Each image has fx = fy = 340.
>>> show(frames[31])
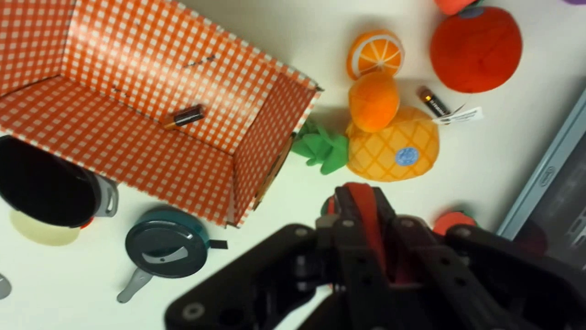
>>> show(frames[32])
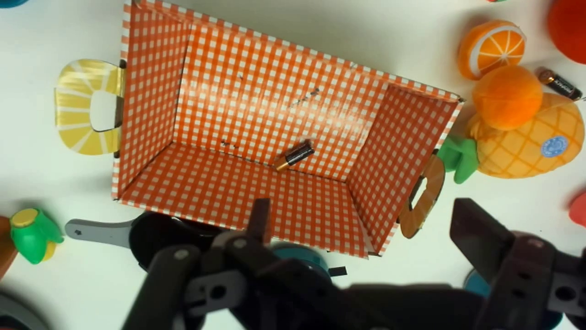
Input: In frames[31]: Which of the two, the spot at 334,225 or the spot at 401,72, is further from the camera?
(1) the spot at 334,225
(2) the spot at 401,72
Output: (2) the spot at 401,72
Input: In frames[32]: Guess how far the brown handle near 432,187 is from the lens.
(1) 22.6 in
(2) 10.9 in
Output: (2) 10.9 in
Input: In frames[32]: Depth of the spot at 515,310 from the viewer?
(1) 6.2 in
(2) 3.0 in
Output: (2) 3.0 in
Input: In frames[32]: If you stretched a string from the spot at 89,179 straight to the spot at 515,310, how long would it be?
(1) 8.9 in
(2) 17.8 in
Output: (2) 17.8 in
